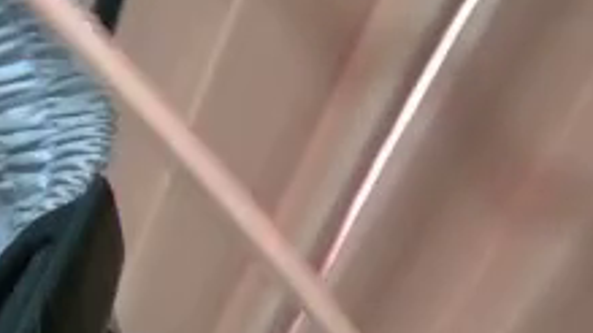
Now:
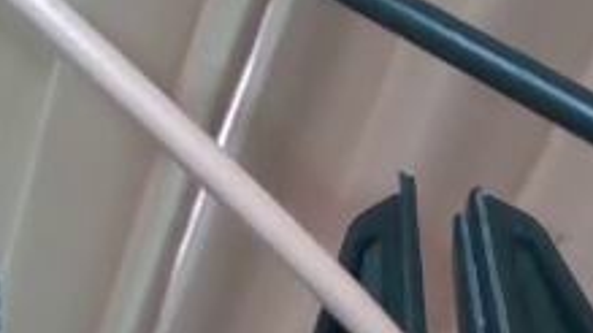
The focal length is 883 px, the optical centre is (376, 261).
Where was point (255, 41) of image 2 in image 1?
out of view
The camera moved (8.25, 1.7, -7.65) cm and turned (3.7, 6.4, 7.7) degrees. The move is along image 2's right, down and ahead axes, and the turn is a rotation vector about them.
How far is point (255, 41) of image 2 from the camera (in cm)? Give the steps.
Match in image 1: out of view, so can't triangulate
Depth by eye: about 76.7 cm
